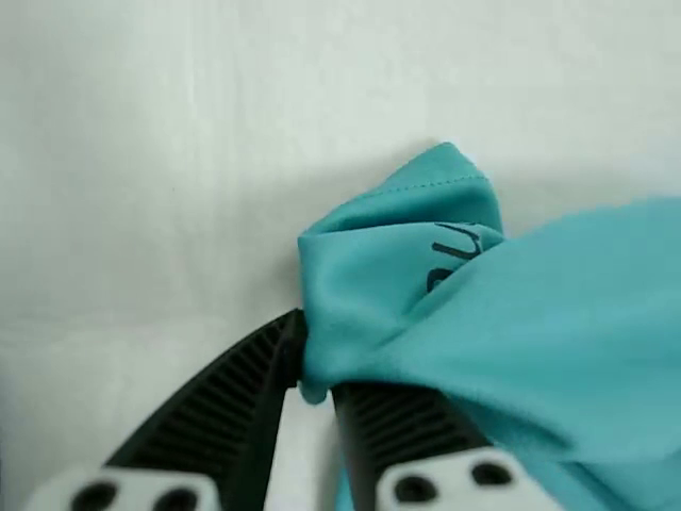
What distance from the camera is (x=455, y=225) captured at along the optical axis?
135 mm

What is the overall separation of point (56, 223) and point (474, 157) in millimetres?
151

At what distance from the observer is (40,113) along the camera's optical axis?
17.6 cm

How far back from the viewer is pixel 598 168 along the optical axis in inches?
6.15

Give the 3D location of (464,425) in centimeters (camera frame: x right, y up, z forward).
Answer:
(2.3, -3.2, 9.1)

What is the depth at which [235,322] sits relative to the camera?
172 mm

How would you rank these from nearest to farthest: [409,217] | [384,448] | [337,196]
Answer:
[384,448] < [409,217] < [337,196]

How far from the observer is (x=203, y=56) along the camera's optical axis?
0.551 feet

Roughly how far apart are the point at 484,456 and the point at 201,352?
0.396 ft

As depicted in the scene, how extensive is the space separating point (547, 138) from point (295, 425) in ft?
0.43

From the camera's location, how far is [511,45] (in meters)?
0.16

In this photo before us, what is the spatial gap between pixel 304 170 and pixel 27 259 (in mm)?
110

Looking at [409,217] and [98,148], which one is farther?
[98,148]

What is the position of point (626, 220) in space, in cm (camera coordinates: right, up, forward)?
(7.8, 1.0, 13.2)

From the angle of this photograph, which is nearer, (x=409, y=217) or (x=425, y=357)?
(x=425, y=357)

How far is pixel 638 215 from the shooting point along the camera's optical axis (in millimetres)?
132

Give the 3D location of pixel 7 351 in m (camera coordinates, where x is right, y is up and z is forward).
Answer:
(-0.126, -0.036, 0.183)

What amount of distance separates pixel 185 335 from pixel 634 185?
161 millimetres

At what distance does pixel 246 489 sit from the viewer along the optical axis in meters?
0.08

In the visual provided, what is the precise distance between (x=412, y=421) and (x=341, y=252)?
1.96 inches

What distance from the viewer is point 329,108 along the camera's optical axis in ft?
0.54

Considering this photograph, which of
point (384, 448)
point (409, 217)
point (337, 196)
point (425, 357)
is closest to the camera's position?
point (384, 448)

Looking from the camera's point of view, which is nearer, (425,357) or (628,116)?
(425,357)
